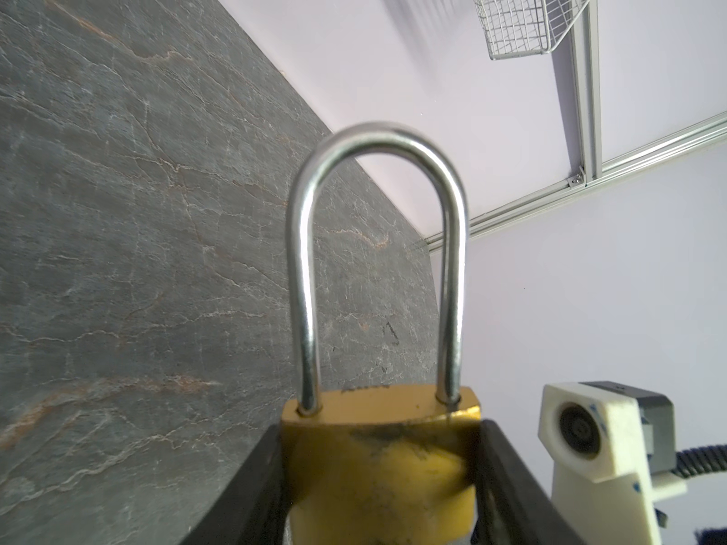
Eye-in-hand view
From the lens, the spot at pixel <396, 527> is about 3.1 inches away.
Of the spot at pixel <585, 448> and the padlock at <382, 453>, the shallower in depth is the padlock at <382, 453>.
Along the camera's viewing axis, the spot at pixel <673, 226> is 22.1 inches out.
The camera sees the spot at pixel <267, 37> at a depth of 16.7 inches.
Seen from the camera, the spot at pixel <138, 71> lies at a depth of 10.2 inches.
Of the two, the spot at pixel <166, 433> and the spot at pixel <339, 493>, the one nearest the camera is the spot at pixel <339, 493>.
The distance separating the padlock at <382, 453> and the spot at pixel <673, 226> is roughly 30.4 inches.
